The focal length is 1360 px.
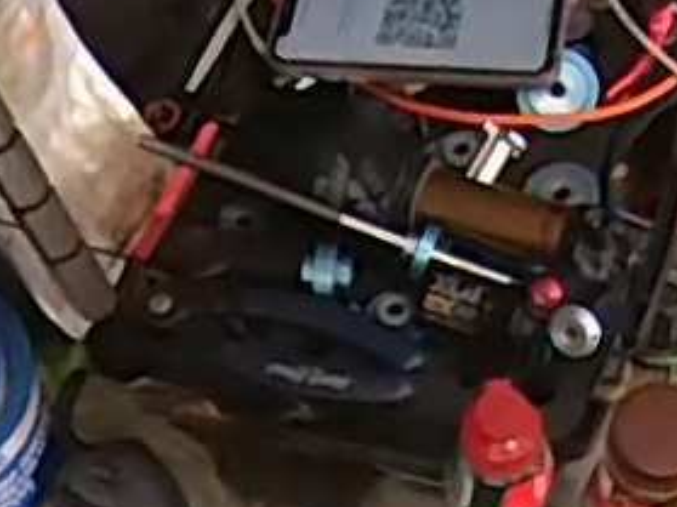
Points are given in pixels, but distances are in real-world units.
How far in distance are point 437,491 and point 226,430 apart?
106 mm

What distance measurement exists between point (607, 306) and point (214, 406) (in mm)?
198

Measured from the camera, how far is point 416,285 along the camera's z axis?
637 mm

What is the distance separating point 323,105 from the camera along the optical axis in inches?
28.79

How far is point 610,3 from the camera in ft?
2.337

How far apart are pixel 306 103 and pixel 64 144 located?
0.463 ft

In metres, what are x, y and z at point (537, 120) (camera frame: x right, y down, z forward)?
(0.101, -0.068, 0.693)

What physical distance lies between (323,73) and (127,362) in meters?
0.178

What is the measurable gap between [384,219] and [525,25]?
13.6cm

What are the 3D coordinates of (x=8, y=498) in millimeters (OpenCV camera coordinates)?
(-149, 111, 624)

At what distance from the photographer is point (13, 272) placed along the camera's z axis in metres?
0.620

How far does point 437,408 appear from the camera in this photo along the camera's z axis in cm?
62.9

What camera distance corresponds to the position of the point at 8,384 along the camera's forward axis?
23.42 inches

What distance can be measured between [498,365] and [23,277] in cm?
21.9

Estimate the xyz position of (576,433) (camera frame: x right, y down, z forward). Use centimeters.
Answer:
(10.7, 8.1, 60.5)

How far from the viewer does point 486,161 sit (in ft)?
2.236

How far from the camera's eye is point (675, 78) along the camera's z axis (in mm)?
699

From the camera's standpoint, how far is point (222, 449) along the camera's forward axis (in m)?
0.660
